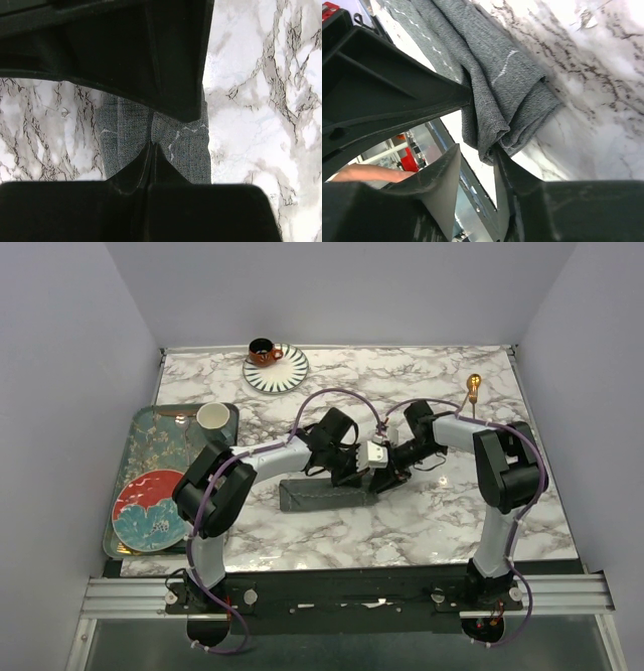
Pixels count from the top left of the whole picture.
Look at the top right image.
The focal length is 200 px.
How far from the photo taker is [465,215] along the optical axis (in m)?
0.564

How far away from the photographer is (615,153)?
97mm

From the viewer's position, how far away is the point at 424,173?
0.090m

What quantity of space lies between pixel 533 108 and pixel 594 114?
33mm

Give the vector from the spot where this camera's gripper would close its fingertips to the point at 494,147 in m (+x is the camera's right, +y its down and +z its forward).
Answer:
(0.013, -0.002, -0.015)

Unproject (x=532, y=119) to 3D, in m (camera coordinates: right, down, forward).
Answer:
(0.029, -0.001, 0.121)

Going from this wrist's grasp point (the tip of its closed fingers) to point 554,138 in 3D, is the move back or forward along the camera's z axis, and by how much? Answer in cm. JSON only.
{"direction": "back", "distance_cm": 2.0}

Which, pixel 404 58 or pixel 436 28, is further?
pixel 436 28

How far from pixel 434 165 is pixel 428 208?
0.113ft

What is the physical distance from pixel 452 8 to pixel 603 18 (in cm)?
10.5

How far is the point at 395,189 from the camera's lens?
2.69 inches

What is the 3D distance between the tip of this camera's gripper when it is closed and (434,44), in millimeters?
104

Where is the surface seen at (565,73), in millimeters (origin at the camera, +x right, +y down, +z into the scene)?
(42, -25, 102)

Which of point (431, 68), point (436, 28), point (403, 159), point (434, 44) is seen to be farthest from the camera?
point (403, 159)

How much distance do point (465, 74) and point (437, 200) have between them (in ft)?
0.332

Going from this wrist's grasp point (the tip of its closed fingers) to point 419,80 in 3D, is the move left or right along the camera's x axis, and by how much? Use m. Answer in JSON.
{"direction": "left", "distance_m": 0.037}

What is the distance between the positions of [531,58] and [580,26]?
0.036m

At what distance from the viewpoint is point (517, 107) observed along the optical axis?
0.396 feet

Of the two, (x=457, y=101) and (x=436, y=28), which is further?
(x=436, y=28)

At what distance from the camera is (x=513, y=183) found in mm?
75

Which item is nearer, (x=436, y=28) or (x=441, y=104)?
(x=441, y=104)

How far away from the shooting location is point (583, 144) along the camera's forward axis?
4.39 inches

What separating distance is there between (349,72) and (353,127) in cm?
3.8

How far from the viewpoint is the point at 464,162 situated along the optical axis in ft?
1.165

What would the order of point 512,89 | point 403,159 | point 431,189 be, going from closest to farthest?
point 431,189 < point 512,89 < point 403,159

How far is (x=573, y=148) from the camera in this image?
0.118 meters

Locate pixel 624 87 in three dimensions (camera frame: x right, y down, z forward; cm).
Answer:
(5.8, -1.4, 8.1)
